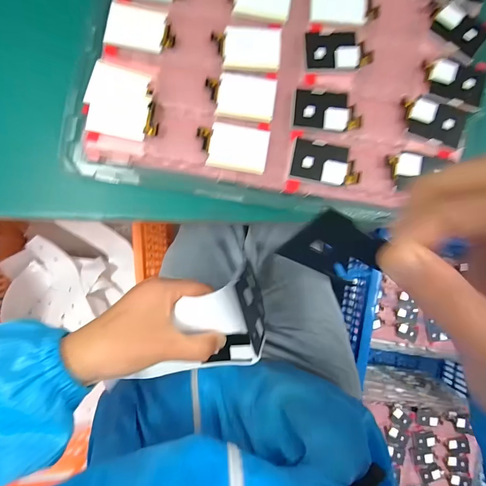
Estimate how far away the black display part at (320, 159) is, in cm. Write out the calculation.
Edges: (291, 160), (360, 174)
Actual span ≈ 5.8 cm
Span in the image = √((360 − 291)² + (174 − 160)²) = 70 px
Focal length ≈ 310 px
Distance from the camera = focal length × actual span / span in the image = 310 × 5.8 / 70 = 25.7 cm
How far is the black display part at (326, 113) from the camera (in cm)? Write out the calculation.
Edges: (293, 112), (360, 119)
Actual span ≈ 5.7 cm
Span in the image = √((360 − 293)² + (119 − 112)²) = 67 px
Distance from the camera = focal length × actual span / span in the image = 310 × 5.7 / 67 = 26.4 cm
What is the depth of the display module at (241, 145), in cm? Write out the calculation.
Edges: (210, 143), (267, 153)
Actual span ≈ 4.8 cm
Span in the image = √((267 − 210)² + (153 − 143)²) = 58 px
Distance from the camera = focal length × actual span / span in the image = 310 × 4.8 / 58 = 25.7 cm
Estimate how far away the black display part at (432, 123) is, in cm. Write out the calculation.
Edges: (404, 107), (464, 128)
Actual span ≈ 5.4 cm
Span in the image = √((464 − 404)² + (128 − 107)²) = 64 px
Distance from the camera = focal length × actual span / span in the image = 310 × 5.4 / 64 = 26.2 cm
